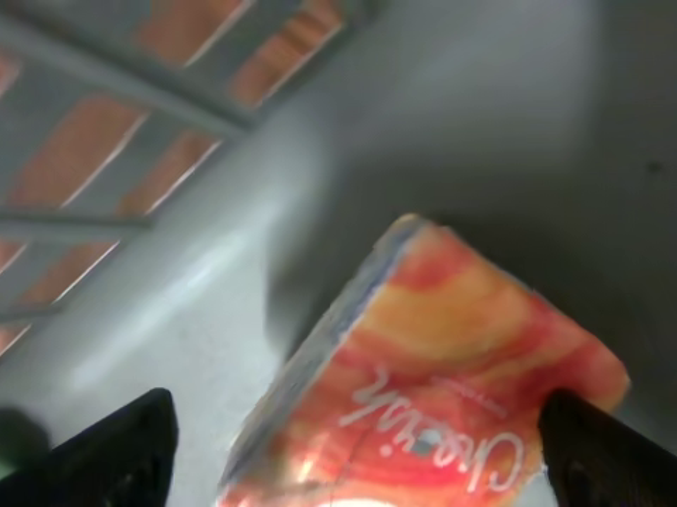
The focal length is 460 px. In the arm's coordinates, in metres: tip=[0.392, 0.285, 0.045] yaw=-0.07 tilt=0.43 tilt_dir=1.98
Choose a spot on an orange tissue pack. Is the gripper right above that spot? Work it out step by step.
Orange tissue pack: pixel (391, 423)
Where the gripper would land: (350, 416)
Gap right in the picture ≈ 0.010 m
Gap up in the picture ≈ 0.004 m
Picture right, in the arm's axes = (cos(yaw), sin(yaw)) = (cos(-0.07), sin(-0.07)) = (0.998, -0.070)
Picture up, in the arm's axes = (-sin(yaw), cos(yaw)) = (0.070, 0.998)
Move = gap right × picture right + gap up × picture up = 0.010 × (0.998, -0.070) + 0.004 × (0.070, 0.998) = (0.010, 0.003) m
New position = tip + move = (0.392, 0.285) + (0.010, 0.003) = (0.402, 0.288) m
Distance to move = √(0.010² + 0.003²) = 0.010 m
Lined up (within 0.02 m)? 0.010 < 0.02, so yes
